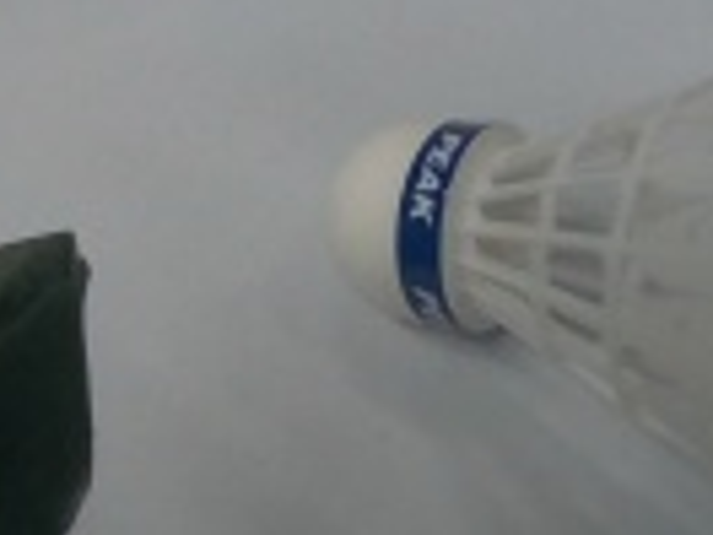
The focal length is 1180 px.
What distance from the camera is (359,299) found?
0.163m

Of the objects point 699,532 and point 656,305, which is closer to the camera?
point 656,305

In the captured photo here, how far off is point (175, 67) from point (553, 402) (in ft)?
0.273

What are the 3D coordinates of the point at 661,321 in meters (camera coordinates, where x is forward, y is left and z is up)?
(0.114, -0.030, -0.005)

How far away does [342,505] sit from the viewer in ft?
0.484

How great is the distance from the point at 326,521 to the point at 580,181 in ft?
0.178

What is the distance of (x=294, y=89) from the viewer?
183 millimetres

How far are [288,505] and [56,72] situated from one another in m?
0.085

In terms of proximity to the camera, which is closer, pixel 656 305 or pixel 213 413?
pixel 656 305

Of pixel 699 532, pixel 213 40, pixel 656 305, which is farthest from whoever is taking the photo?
pixel 213 40

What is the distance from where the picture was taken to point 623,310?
11.8cm

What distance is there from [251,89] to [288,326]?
0.141 feet

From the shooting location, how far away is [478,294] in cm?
13.7

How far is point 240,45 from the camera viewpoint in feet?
0.623

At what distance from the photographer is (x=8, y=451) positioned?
0.081 m

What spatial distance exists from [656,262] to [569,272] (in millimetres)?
12

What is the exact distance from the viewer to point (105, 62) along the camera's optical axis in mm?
192

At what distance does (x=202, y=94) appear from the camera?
0.186m

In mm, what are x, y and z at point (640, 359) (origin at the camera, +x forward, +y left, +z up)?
(117, -29, -9)

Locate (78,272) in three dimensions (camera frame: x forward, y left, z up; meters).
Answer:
(0.092, 0.021, 0.000)

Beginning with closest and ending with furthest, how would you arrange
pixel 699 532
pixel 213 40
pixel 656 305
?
pixel 656 305 → pixel 699 532 → pixel 213 40

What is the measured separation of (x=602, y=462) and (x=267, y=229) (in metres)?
0.058
